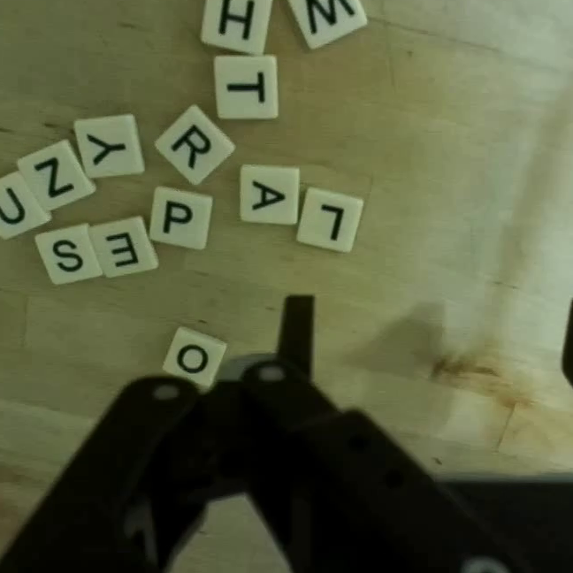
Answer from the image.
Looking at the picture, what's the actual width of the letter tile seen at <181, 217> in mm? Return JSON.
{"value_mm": 19}
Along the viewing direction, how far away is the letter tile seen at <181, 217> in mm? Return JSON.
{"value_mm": 214}
